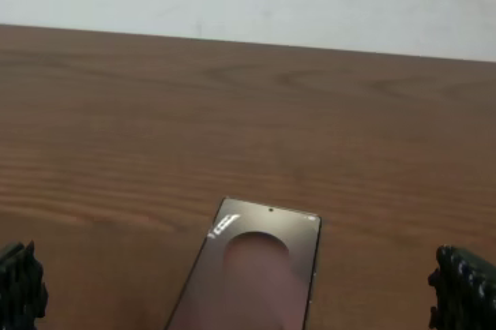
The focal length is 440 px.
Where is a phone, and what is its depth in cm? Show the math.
Position in the image: (237, 319)
Endpoints: (188, 277), (309, 300)
Apparent size = √((309 − 188)² + (300 − 277)²) = 123 px
Physical size ≈ 7.7 cm
Depth = focal length × physical size ÷ apparent size = 440 × 7.7 ÷ 123 = 27.5 cm
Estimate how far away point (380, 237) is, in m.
0.325
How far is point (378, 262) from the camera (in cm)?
30.6
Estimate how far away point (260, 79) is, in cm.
52.1
